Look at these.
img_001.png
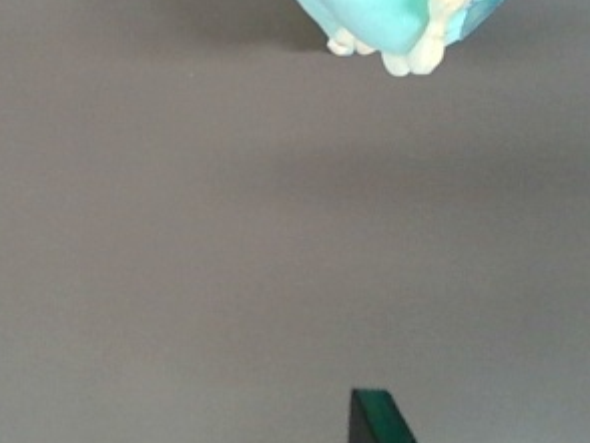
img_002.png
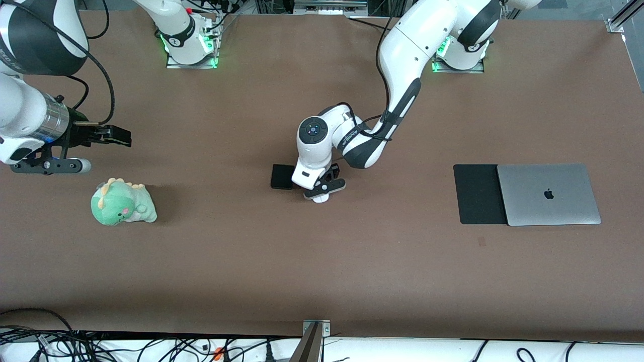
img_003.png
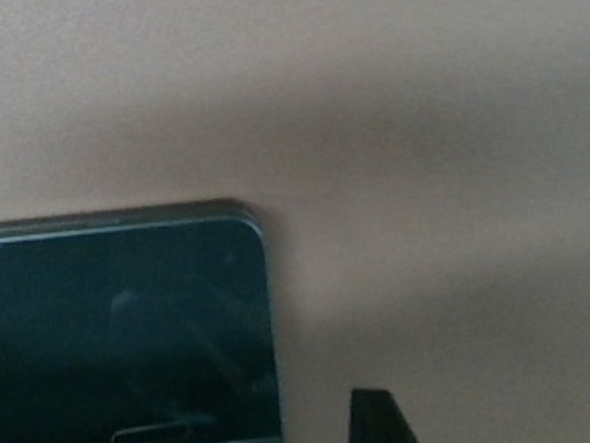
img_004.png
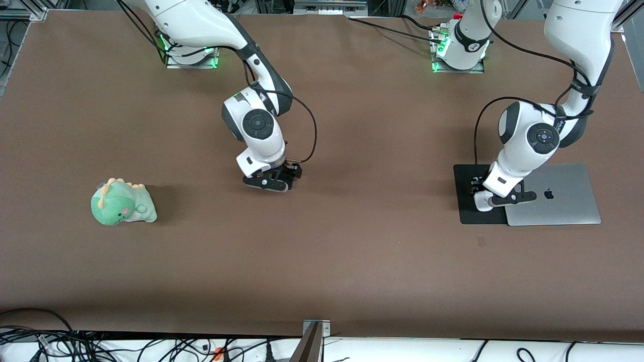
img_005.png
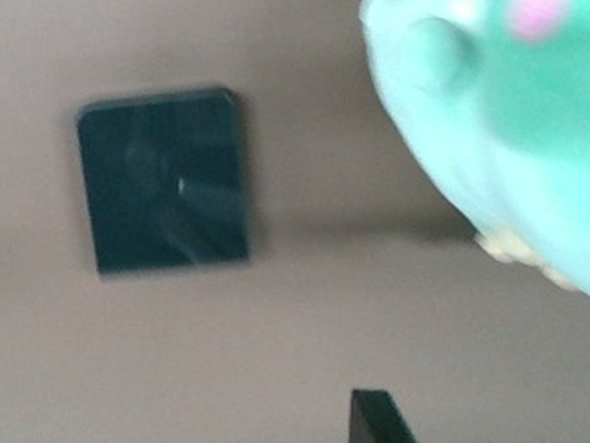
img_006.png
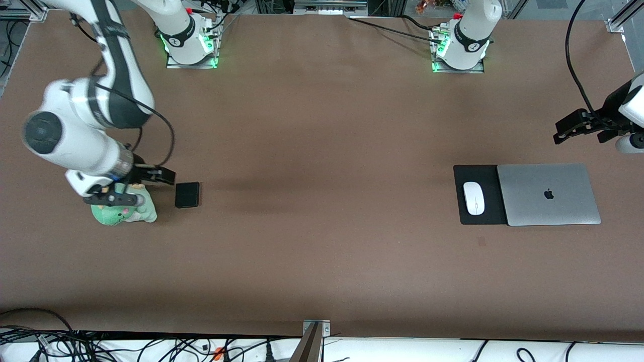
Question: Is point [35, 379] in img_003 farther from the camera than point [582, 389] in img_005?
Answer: no

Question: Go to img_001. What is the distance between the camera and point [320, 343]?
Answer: 23.2 inches

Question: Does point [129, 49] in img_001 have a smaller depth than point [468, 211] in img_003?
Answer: no

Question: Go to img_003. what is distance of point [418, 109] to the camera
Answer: 7.5 inches

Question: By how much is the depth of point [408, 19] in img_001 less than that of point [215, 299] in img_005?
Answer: 2.8 inches

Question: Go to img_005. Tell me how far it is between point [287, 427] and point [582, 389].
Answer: 5.8 inches

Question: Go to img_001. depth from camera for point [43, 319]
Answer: 21.6 inches

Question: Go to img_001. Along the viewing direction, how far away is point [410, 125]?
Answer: 20.6 inches

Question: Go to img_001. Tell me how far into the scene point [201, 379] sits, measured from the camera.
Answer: 23.2 inches

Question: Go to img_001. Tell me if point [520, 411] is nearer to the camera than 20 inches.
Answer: no

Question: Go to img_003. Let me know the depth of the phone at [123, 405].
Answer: 7.1 inches

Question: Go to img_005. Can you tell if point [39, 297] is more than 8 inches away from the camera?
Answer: yes

